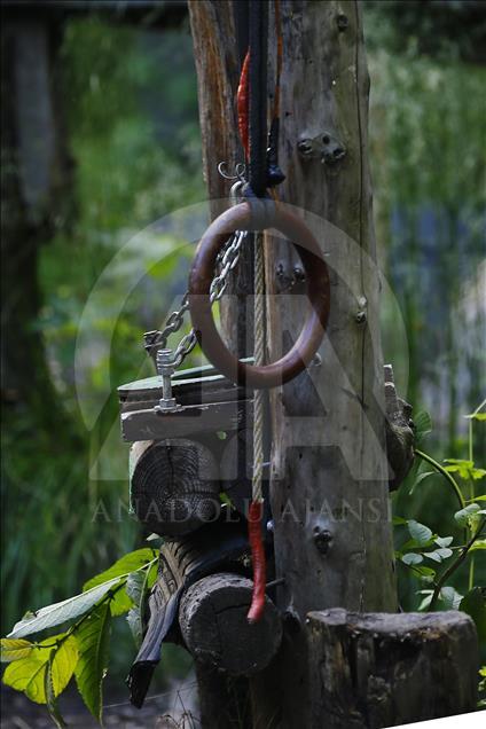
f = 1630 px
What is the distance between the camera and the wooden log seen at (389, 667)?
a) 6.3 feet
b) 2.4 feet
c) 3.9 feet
a)
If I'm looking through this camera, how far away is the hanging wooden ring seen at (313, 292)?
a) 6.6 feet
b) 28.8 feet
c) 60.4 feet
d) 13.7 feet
a)
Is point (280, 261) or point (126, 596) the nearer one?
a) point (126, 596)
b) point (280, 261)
b)
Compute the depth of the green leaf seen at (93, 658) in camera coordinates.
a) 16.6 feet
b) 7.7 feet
b)
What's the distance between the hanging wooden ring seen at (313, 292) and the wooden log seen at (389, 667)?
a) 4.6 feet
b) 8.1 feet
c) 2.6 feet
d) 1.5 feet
d)
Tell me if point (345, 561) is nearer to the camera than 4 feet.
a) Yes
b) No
b)
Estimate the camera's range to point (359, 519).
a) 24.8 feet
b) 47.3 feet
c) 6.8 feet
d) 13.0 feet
c)
